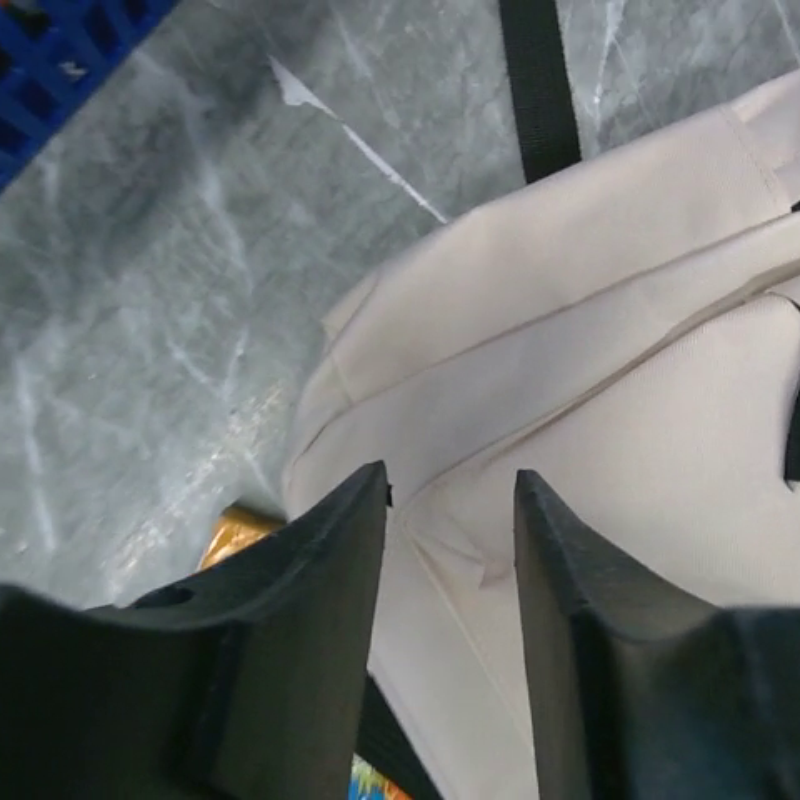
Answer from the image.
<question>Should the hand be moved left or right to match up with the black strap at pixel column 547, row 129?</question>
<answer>Right.</answer>
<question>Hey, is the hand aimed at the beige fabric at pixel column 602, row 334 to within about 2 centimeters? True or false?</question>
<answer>False.</answer>
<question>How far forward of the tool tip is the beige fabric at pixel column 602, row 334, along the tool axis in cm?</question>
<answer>About 7.8 centimeters.</answer>
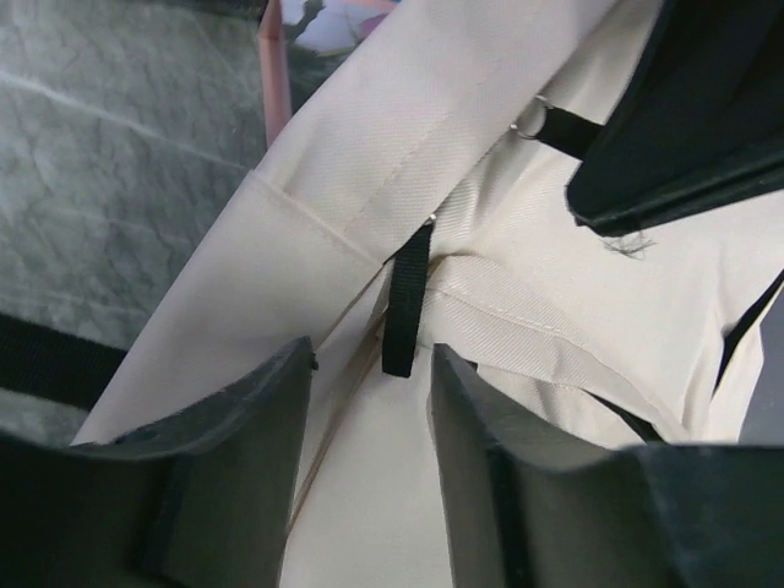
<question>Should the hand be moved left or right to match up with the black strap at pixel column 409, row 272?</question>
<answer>Right.</answer>
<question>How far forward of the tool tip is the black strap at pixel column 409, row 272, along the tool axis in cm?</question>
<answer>About 2.0 centimeters.</answer>
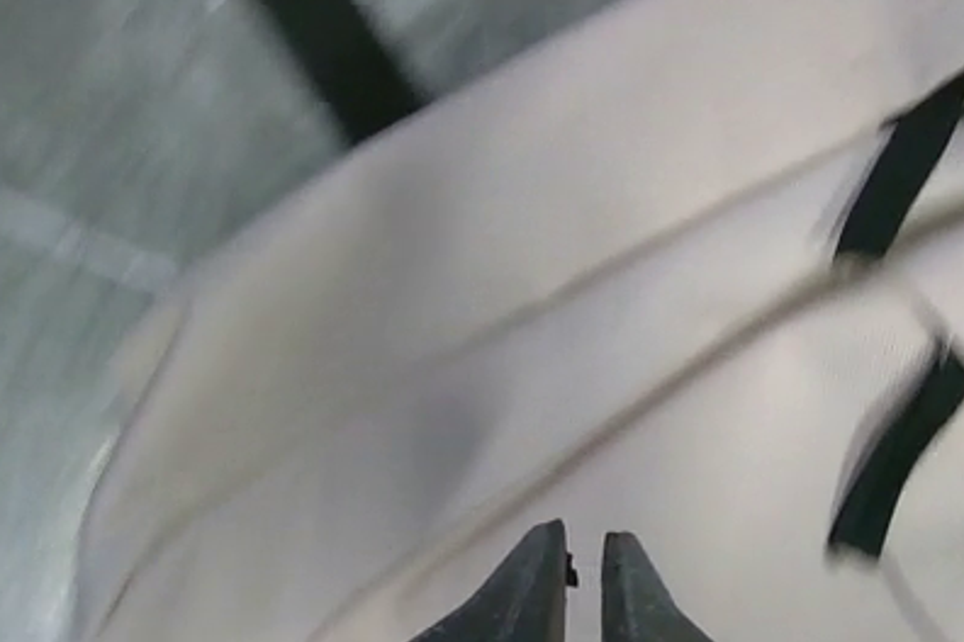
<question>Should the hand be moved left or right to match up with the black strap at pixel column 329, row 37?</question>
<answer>Left.</answer>
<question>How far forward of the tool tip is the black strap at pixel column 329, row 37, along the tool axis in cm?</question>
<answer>About 14.9 centimeters.</answer>
